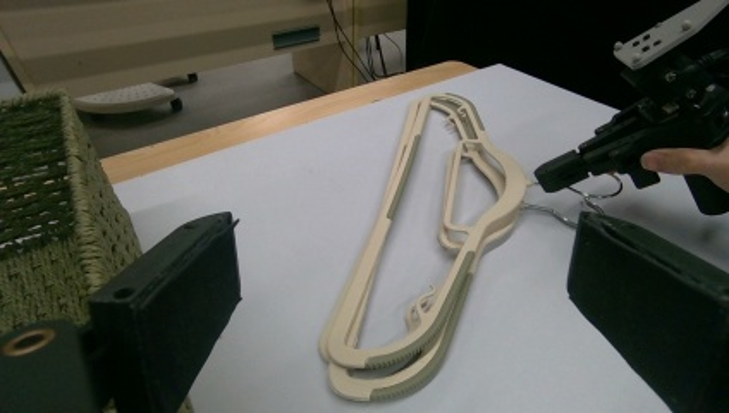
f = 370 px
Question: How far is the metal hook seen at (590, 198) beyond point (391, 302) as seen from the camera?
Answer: 3.9 inches

